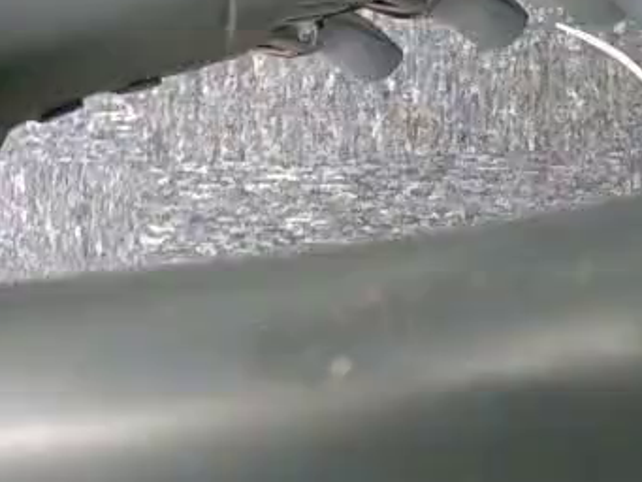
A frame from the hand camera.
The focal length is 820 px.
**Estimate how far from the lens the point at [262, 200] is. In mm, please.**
824 mm

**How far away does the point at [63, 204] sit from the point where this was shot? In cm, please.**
95 cm

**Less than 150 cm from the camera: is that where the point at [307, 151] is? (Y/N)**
Y

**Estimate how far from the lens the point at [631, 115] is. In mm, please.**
645 mm

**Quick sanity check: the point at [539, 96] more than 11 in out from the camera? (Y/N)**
Y

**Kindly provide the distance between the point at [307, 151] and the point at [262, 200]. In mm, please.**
69 mm

